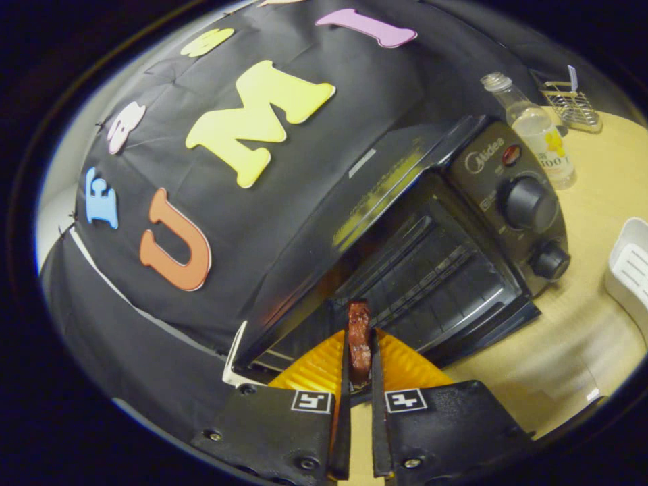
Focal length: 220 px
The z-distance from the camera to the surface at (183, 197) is 51 cm.
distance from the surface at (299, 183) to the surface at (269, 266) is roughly 25 cm
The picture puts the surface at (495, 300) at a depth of 16 cm.
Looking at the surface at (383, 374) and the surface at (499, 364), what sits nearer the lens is the surface at (383, 374).
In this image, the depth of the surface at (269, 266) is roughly 57 cm.
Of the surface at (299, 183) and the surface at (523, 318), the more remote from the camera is the surface at (299, 183).
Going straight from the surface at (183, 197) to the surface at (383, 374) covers 65 cm.
